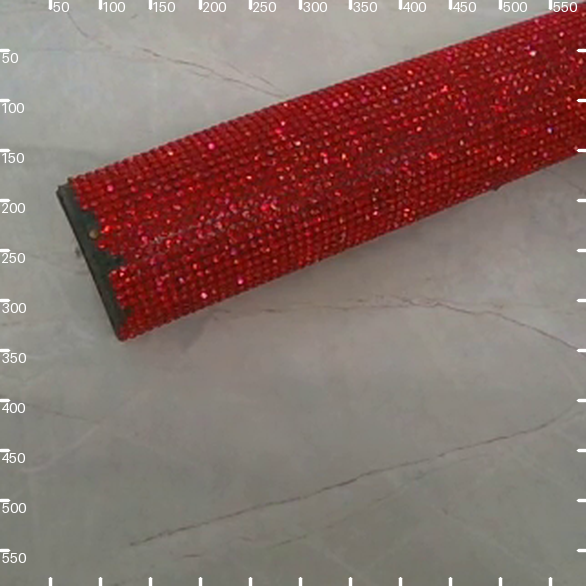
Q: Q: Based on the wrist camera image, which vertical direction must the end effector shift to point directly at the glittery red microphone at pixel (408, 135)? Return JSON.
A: {"estimate": "up"}
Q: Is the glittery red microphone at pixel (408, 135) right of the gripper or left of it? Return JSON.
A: {"estimate": "right"}
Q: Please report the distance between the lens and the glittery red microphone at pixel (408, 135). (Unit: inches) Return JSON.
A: {"estimate_in": 6.5}
